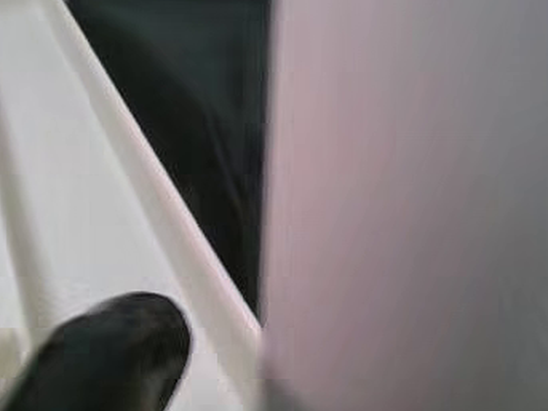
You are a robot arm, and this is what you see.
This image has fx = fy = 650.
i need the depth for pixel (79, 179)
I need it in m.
I'd estimate 0.27 m.
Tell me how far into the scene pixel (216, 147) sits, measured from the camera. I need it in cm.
Looks like 32 cm.
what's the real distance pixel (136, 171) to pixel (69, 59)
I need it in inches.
Roughly 5 in.
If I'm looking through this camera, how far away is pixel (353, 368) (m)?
Looks like 0.06 m.
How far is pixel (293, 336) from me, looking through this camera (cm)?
The depth is 7 cm.
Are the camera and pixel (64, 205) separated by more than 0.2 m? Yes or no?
Yes
